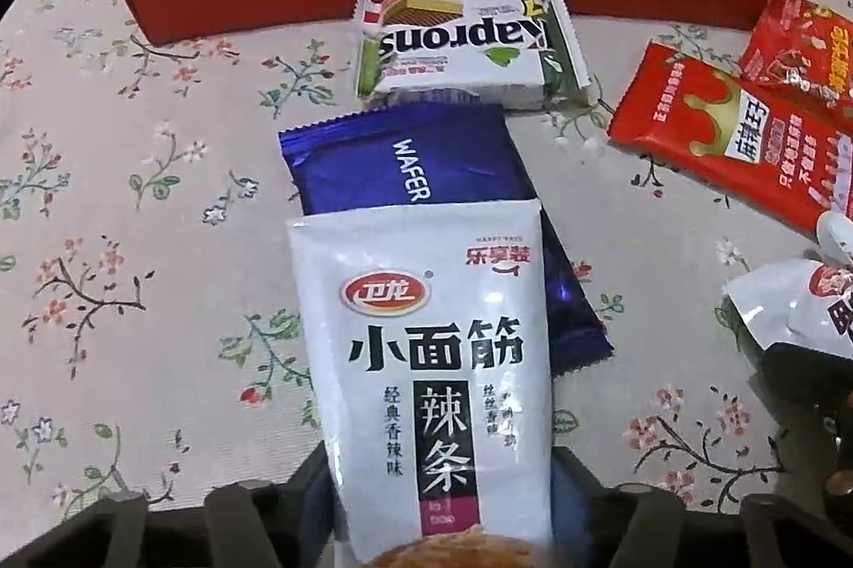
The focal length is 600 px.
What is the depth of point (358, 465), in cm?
13.6
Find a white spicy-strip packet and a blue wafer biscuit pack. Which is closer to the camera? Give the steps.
White spicy-strip packet: pixel (423, 303), depth: about 15.0 cm
Blue wafer biscuit pack: pixel (428, 152), depth: about 18.4 cm
Depths: 15.0 < 18.4
Closer: white spicy-strip packet
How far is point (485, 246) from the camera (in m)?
0.15
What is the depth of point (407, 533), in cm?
13.3
